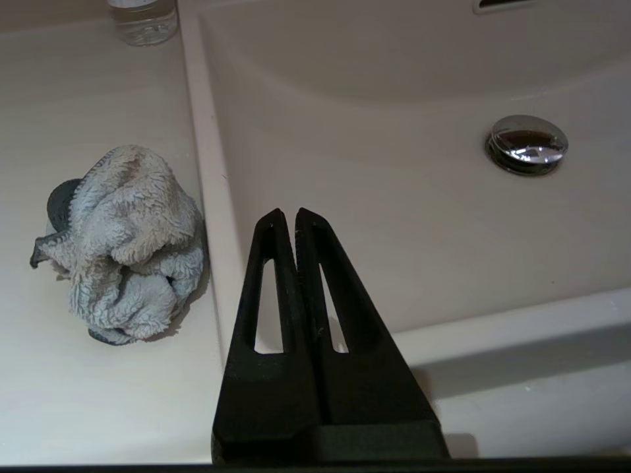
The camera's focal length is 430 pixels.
farther of the fluffy light grey towel at x=124, y=251 and the chrome drain plug at x=526, y=144: chrome drain plug
estimated width of the fluffy light grey towel at x=124, y=251 (m): 0.081
the sink basin at x=353, y=93 camera range (m): 0.422
